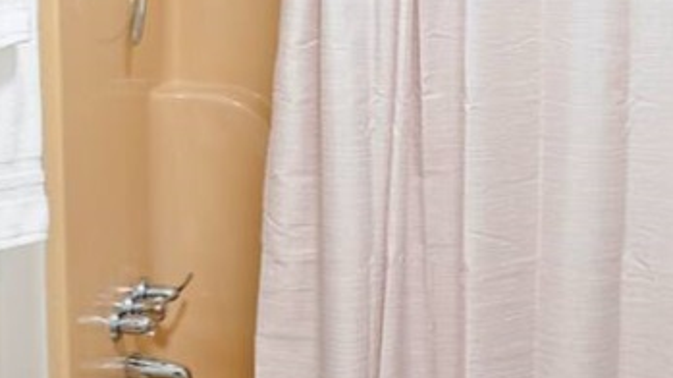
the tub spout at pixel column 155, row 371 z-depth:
3.017 m
